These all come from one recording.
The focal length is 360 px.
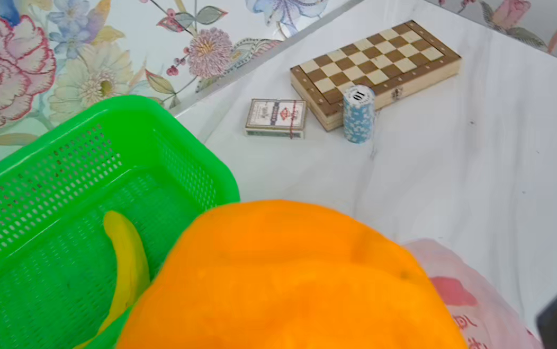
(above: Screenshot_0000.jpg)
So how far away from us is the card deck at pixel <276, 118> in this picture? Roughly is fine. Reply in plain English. Estimated at 524 mm.
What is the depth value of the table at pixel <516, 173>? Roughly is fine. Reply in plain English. Around 459 mm.
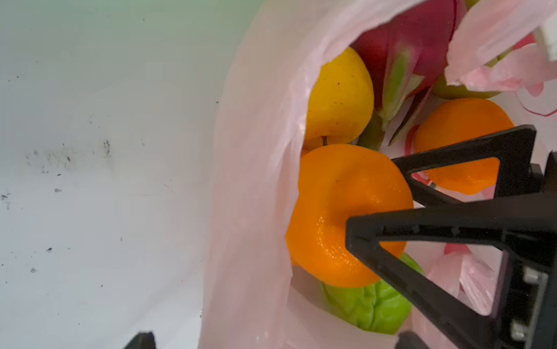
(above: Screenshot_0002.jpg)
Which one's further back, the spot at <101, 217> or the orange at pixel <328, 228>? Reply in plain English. The spot at <101, 217> is more distant.
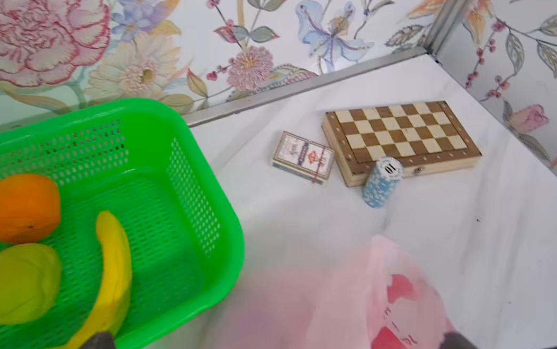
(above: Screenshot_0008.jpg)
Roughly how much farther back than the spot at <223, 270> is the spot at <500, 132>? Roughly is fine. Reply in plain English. My estimate is 321 mm.
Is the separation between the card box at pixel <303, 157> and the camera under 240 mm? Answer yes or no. no
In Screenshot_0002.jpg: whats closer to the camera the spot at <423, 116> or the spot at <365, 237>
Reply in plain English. Pretty sure it's the spot at <365, 237>.
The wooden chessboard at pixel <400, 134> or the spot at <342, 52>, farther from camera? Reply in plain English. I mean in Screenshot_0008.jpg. The farther one is the spot at <342, 52>.
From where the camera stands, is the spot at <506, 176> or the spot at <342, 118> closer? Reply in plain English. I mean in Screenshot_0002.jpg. That would be the spot at <506, 176>.
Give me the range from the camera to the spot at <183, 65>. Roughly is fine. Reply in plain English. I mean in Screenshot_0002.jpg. Estimated at 269 mm.
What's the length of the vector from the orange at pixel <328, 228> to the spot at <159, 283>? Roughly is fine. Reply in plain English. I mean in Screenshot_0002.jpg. Roughly 139 mm.
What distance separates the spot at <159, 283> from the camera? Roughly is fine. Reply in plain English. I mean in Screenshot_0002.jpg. I'd say 254 mm.
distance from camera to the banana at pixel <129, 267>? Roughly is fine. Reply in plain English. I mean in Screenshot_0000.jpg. Approximately 391 mm.
